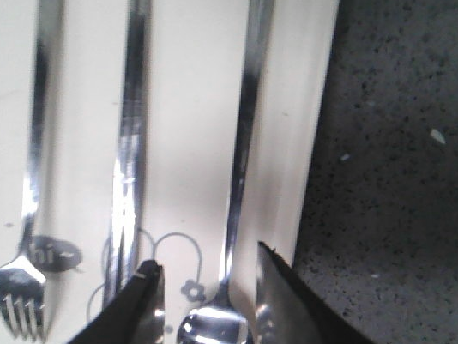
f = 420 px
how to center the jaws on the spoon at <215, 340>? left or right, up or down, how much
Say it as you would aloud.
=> two millimetres right / seventy-one millimetres down
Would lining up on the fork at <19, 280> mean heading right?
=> no
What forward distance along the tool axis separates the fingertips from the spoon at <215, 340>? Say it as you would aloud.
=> sixty millimetres
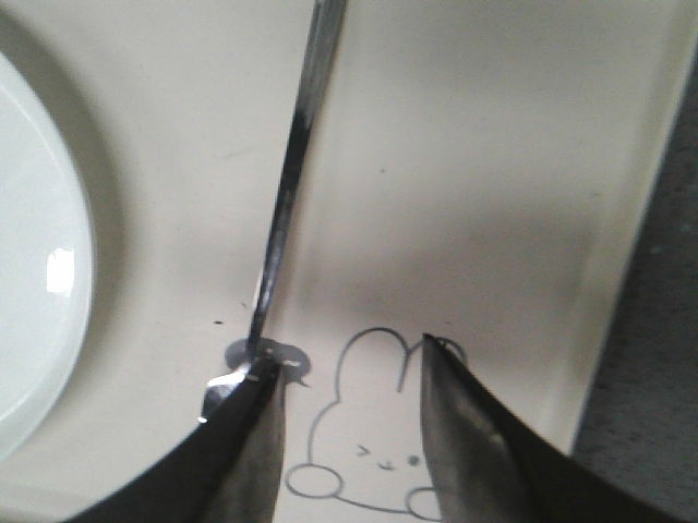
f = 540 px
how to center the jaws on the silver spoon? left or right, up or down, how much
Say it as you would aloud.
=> fourteen millimetres left / sixty-three millimetres up
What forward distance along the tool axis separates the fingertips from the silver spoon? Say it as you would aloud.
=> ninety millimetres
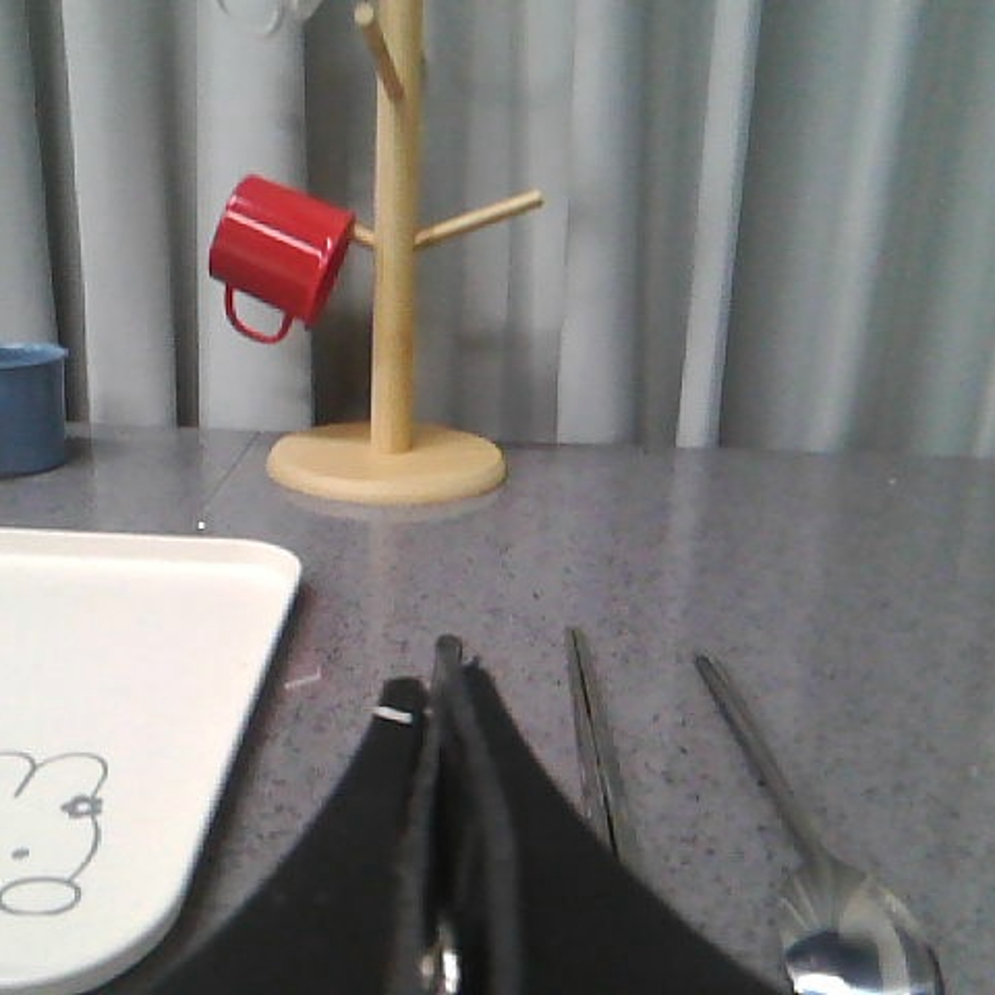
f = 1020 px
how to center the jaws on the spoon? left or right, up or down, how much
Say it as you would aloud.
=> one hundred three millimetres right / one hundred twenty-eight millimetres down
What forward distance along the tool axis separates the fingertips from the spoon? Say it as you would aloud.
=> one hundred three millimetres
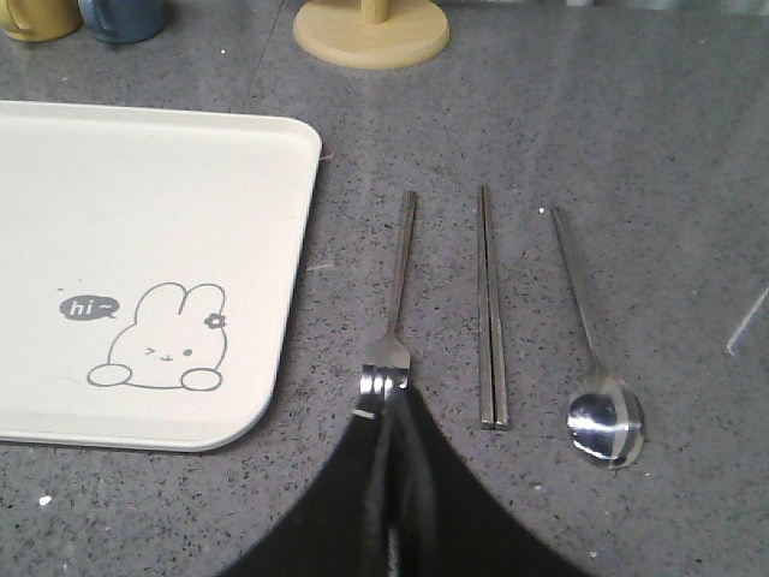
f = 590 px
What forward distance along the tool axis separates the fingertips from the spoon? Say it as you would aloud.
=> one hundred fifty-four millimetres
